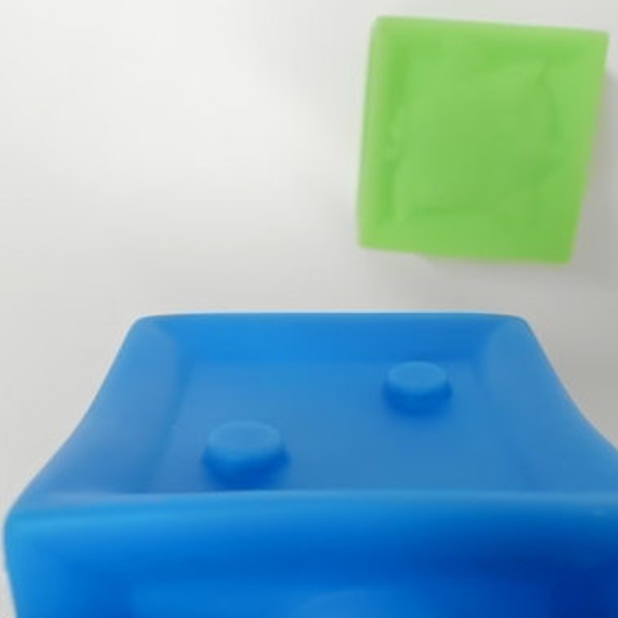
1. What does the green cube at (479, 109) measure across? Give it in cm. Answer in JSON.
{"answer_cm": 5.4}
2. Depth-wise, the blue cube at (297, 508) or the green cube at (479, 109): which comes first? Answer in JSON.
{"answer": "blue cube"}
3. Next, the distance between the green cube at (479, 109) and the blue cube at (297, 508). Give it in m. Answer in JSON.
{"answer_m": 0.149}
